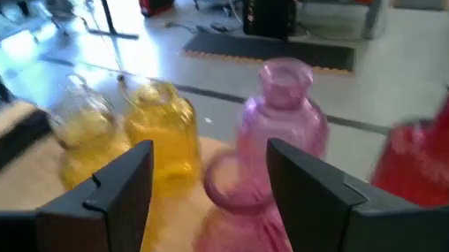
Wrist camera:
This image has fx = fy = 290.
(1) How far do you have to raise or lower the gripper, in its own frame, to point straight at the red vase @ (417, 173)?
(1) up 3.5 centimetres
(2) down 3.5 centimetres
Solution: 2
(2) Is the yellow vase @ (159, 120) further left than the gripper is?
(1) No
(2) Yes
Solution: 2
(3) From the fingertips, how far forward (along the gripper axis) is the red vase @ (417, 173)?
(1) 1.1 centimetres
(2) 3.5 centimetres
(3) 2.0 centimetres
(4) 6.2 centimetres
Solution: 2
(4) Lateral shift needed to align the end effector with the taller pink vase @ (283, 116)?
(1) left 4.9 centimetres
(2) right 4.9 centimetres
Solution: 2
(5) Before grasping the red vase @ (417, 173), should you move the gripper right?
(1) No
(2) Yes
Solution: 2
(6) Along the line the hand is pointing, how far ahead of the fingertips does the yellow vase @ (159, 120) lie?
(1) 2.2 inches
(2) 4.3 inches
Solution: 2
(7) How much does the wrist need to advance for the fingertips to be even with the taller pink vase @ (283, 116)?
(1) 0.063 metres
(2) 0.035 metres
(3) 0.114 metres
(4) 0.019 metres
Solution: 1
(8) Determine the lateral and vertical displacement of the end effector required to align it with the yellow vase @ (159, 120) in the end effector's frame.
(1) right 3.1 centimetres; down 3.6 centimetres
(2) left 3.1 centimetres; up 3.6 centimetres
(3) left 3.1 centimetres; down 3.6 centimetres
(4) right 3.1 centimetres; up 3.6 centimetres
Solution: 3
